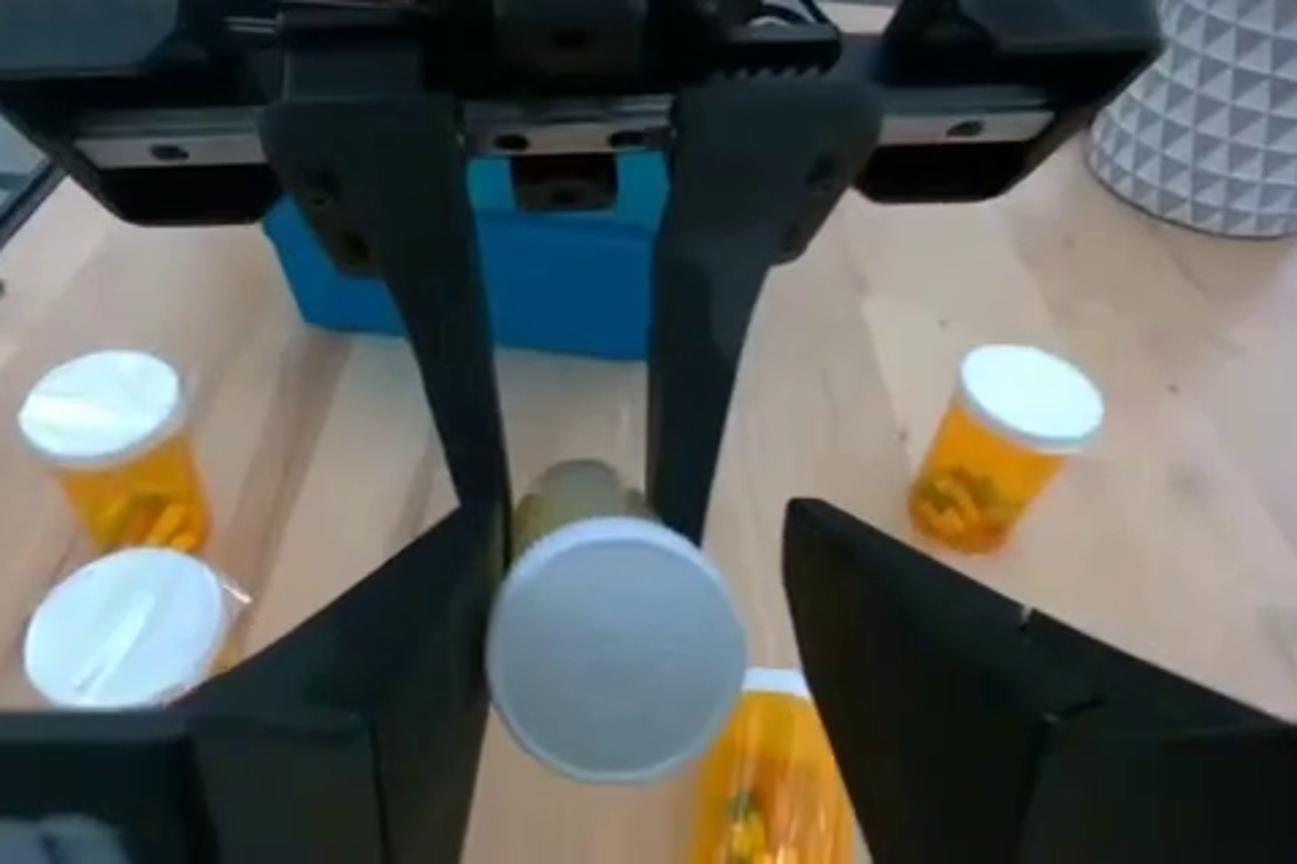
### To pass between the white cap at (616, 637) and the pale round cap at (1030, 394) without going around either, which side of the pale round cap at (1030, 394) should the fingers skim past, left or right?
left

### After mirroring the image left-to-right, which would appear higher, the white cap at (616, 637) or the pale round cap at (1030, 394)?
the pale round cap

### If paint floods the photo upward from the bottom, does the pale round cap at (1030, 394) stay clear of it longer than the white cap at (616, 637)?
yes

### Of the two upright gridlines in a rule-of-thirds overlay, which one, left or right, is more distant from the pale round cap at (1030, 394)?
left

